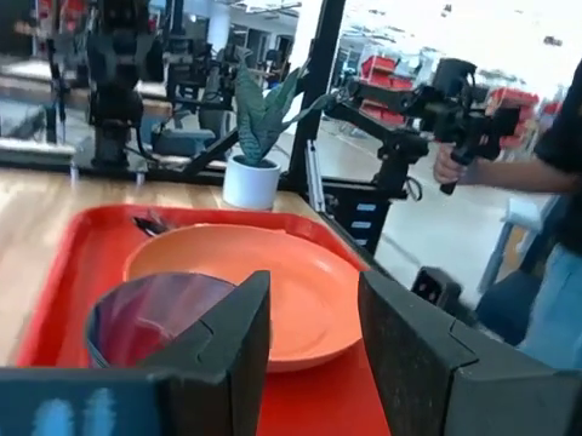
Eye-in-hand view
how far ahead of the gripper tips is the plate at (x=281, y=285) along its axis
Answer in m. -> 0.31 meters or so.
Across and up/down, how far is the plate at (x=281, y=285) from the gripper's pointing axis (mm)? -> Move the gripper 14 millimeters left and 171 millimeters down.
